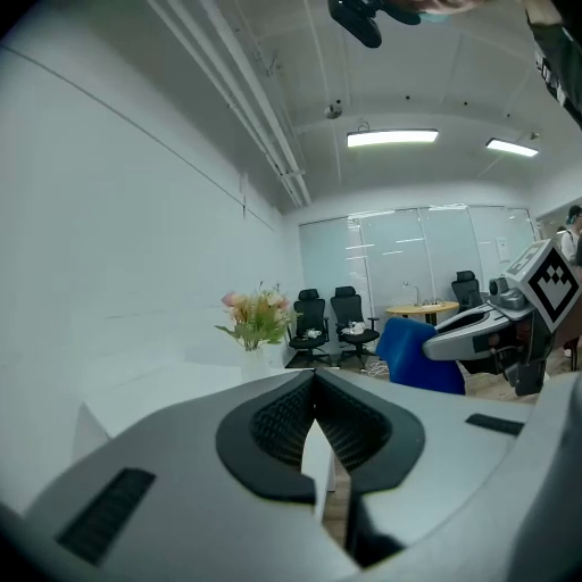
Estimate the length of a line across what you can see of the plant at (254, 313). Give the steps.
Real size: about 11.7 cm
Edge pixels: (251, 294), (261, 343)
Size in the image = sqrt((261 - 251)^2 + (343 - 294)^2) = 50 px
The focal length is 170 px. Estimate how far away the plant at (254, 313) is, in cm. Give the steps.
Depth = focal length * real size / size in the image = 170 * 11.7 / 50 = 39.8 cm
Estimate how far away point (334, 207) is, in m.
2.884
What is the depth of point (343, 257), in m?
2.841
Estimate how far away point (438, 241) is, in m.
2.492
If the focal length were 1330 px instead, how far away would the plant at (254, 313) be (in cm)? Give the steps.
Depth = focal length * real size / size in the image = 1330 * 11.7 / 50 = 311.2 cm
